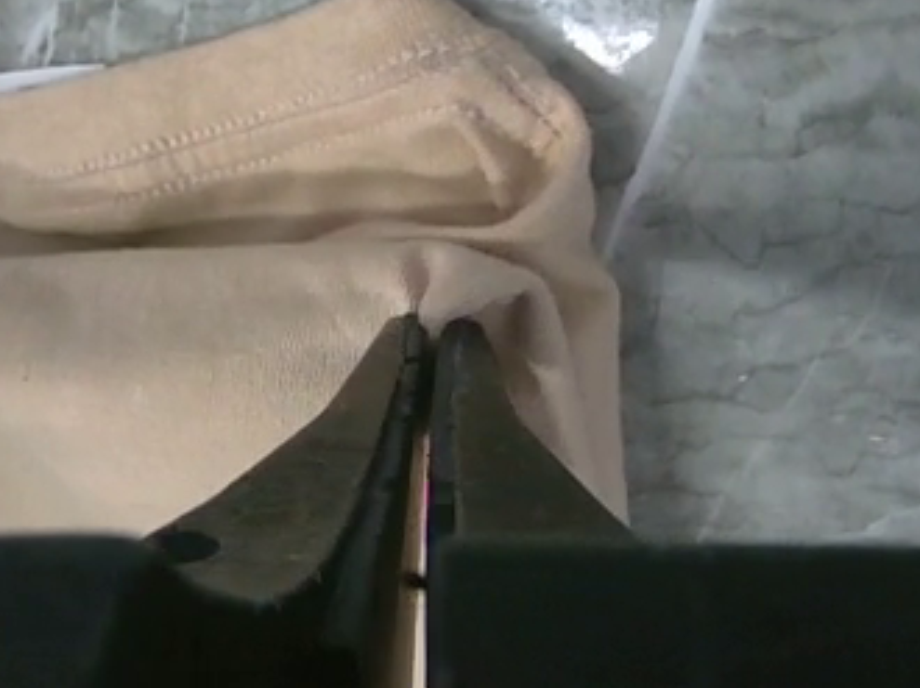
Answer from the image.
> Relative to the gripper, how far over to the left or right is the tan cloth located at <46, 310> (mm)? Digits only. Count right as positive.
-70
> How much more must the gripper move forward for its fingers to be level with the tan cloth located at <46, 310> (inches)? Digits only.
1
